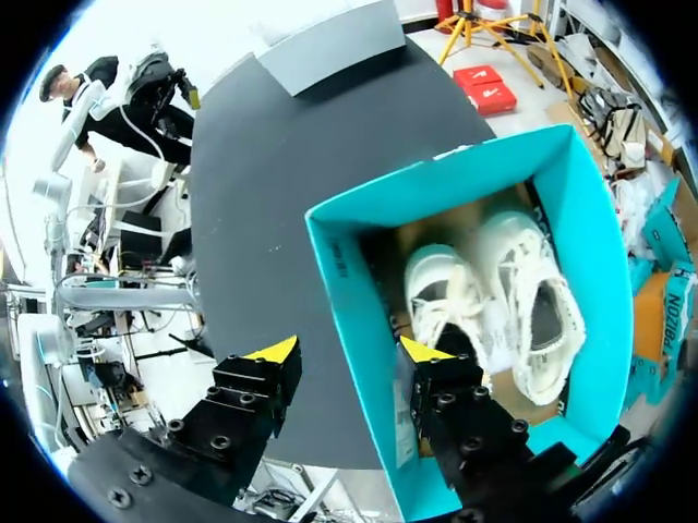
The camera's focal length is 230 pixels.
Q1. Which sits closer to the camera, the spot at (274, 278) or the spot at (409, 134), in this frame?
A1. the spot at (409, 134)

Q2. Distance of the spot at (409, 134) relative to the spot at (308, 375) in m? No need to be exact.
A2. roughly 0.43 m

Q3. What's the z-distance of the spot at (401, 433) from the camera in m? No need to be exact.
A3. roughly 0.20 m

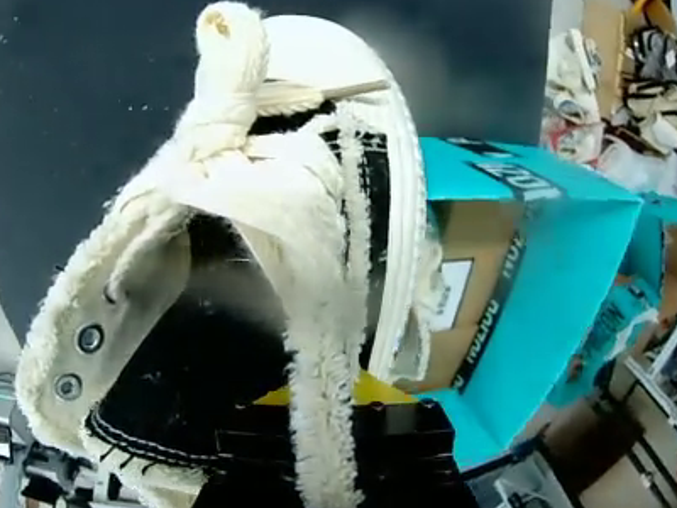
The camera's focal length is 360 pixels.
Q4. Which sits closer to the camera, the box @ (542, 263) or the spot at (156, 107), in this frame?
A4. the spot at (156, 107)

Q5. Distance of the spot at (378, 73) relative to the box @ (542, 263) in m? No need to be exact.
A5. roughly 0.34 m

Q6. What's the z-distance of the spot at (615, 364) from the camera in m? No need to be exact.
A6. roughly 1.70 m

